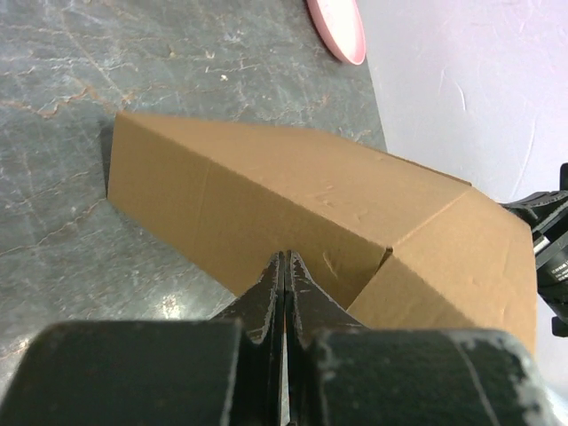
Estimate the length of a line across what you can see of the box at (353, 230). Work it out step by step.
Real size ~ 26.1 cm
Endpoints: (110, 173), (535, 274)
Size in pixels = sqrt((535 - 110)**2 + (274 - 173)**2) = 437 px
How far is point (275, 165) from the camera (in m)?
0.20
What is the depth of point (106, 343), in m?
0.03
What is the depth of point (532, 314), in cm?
14.9
